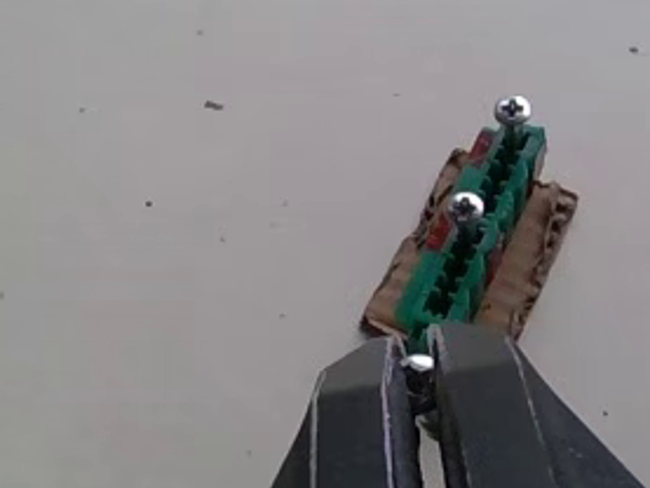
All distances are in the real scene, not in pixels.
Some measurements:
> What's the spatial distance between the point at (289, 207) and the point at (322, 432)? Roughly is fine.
Approximately 108 millimetres.
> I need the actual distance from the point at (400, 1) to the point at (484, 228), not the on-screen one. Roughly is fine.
Around 69 millimetres, point to point.
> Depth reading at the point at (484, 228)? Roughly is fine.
Its depth is about 159 millimetres.
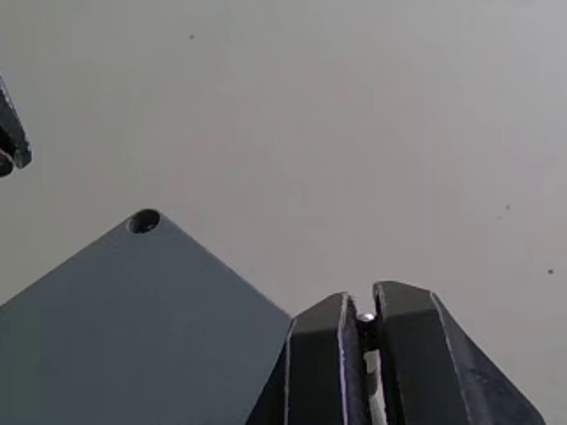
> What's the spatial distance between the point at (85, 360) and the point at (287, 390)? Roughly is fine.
Approximately 54 millimetres.
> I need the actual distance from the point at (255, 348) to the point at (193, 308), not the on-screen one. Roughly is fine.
Around 16 millimetres, point to point.
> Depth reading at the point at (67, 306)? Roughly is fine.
Its depth is about 136 millimetres.
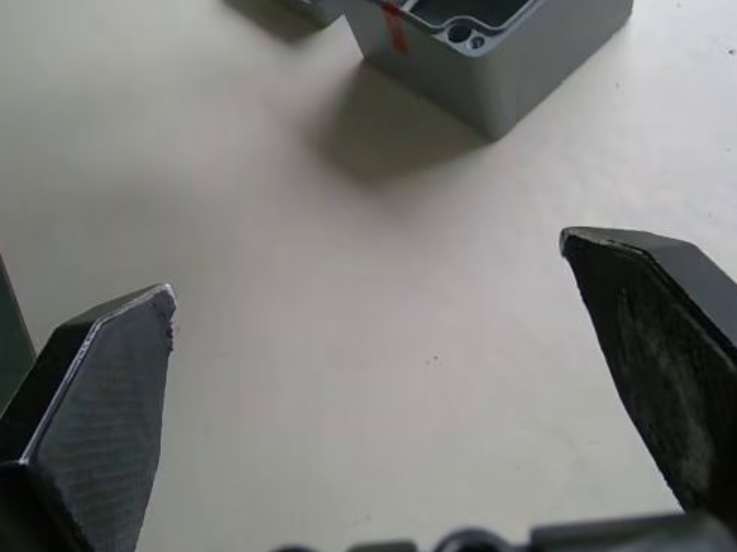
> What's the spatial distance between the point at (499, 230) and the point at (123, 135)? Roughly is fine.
Approximately 194 millimetres.
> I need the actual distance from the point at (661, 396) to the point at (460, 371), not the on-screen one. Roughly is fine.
Around 102 millimetres, point to point.
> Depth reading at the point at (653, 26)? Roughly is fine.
Its depth is about 216 millimetres.
